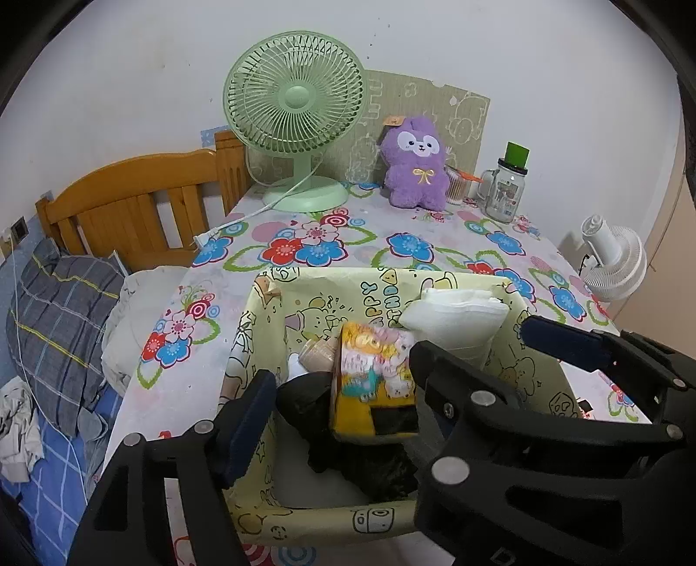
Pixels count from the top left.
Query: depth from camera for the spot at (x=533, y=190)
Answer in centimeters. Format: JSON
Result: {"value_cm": 60}
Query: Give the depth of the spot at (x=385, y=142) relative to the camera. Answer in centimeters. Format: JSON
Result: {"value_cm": 48}
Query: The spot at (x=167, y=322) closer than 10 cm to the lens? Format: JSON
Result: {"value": false}
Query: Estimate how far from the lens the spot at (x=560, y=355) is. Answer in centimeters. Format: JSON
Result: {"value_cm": 11}
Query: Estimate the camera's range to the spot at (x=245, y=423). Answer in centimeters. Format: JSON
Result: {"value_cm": 8}
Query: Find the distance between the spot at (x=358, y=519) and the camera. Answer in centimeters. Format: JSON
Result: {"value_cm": 8}
